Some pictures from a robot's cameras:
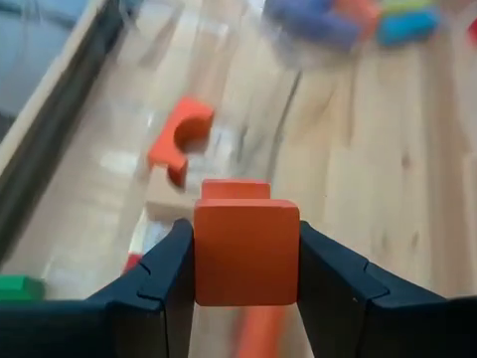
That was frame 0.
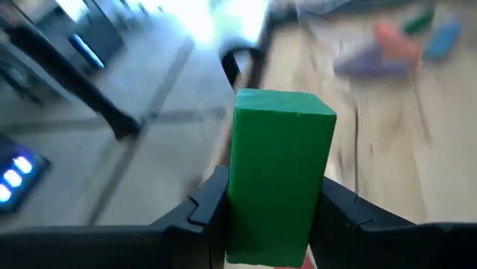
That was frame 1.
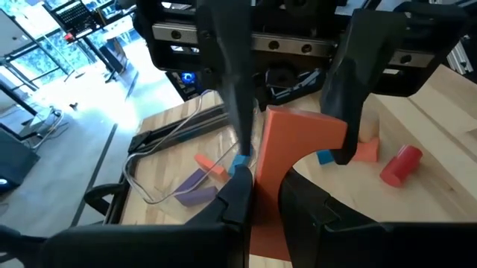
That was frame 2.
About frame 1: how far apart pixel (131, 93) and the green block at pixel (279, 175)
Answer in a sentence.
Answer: The 3D distance between pixel (131, 93) and the green block at pixel (279, 175) comes to 2.695 m.
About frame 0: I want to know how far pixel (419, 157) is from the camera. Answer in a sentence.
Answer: Relative to the camera, pixel (419, 157) sits at a depth of 0.320 m.
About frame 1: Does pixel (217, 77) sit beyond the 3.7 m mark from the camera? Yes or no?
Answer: no
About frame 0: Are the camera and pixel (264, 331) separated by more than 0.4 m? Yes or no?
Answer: no
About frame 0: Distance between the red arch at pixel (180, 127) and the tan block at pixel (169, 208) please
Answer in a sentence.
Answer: The estimated distance from the tan block at pixel (169, 208) to the red arch at pixel (180, 127) is 0.066 m.
